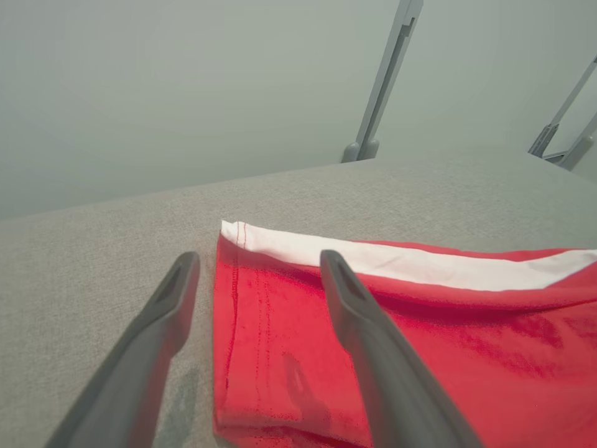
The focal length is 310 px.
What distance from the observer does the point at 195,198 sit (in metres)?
0.30

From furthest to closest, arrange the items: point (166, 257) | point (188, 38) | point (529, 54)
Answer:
point (529, 54) > point (188, 38) > point (166, 257)

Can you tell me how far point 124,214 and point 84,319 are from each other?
0.387 feet

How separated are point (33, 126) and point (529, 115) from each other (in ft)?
4.69

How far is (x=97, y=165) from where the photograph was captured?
0.46m

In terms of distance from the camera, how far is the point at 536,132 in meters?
1.26

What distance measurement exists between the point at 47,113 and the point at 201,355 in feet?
1.41

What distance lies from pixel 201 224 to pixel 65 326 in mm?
128

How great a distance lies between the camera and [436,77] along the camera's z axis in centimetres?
77.0

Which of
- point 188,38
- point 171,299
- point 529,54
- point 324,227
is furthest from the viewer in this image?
point 529,54

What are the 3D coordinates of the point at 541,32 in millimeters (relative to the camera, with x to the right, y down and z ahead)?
(672, -532, 869)

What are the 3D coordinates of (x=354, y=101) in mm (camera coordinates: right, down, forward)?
(121, -267, 678)

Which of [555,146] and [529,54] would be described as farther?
[555,146]

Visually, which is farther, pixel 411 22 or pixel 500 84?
pixel 500 84

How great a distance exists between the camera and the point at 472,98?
901 millimetres

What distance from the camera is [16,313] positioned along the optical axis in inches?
6.48

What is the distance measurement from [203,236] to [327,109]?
0.49 m

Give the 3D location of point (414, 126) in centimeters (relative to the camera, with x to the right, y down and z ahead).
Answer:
(30.8, -26.0, 84.6)

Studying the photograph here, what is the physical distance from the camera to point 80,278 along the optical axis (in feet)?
0.64

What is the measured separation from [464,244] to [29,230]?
394 millimetres

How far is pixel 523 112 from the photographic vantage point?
110.5 centimetres

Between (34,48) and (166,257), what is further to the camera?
(34,48)

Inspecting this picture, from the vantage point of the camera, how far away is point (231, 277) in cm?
21.2
